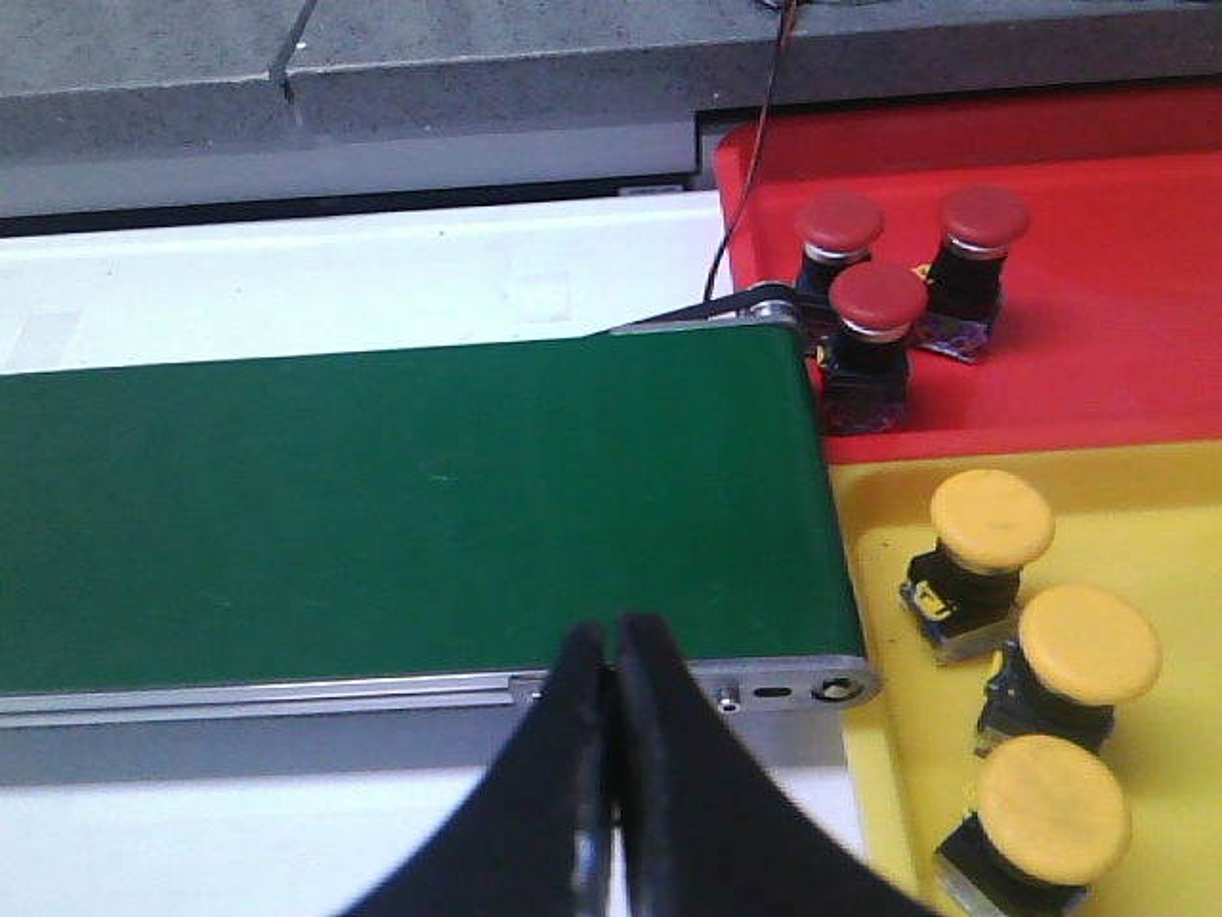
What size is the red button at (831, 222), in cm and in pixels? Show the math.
True span ≈ 3.7 cm
Endpoints: (795, 222), (883, 222)
Apparent span = 883 - 795 = 88 px
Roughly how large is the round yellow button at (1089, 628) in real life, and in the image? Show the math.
True span ≈ 3.6 cm
Endpoints: (1089, 585), (1089, 703)
Apparent span = 703 - 585 = 118 px
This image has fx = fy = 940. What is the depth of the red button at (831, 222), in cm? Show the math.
Depth = focal length × true span / apparent span = 940 × 3.7 / 88 = 39.5 cm
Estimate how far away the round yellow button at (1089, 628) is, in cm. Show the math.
Depth = focal length × true span / apparent span = 940 × 3.6 / 118 = 28.7 cm
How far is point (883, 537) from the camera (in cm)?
39.2
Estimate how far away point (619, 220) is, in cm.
55.2
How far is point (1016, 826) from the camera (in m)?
0.246
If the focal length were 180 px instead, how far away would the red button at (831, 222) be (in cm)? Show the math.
Depth = focal length × true span / apparent span = 180 × 3.7 / 88 = 7.6 cm
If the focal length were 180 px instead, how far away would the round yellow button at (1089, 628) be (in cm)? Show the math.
Depth = focal length × true span / apparent span = 180 × 3.6 / 118 = 5.5 cm
